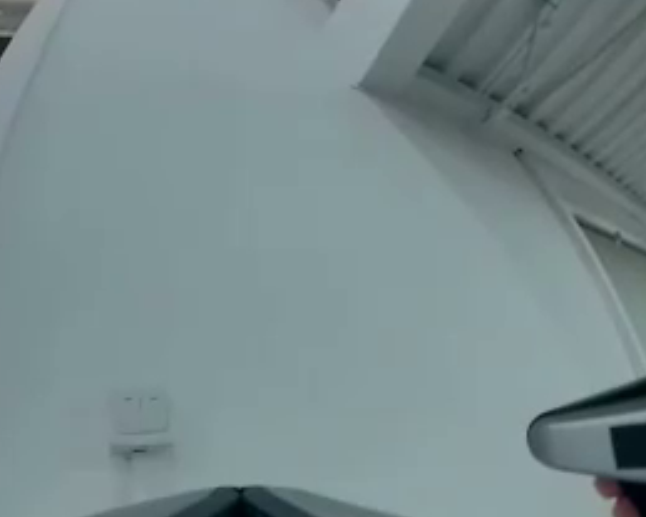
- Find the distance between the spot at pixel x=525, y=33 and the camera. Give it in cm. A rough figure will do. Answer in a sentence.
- The distance from the camera to the spot at pixel x=525, y=33 is 160 centimetres.
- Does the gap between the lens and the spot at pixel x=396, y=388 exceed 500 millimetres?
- yes
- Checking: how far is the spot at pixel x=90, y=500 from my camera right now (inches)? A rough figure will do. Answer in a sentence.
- The camera is separated from the spot at pixel x=90, y=500 by 14 inches.
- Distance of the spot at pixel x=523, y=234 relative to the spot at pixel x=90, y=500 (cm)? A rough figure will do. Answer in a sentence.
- From the spot at pixel x=90, y=500 to the spot at pixel x=523, y=234 it is 151 centimetres.
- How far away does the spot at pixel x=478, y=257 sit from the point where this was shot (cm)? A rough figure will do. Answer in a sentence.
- The distance from the camera to the spot at pixel x=478, y=257 is 111 centimetres.
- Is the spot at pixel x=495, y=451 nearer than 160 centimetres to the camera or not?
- yes
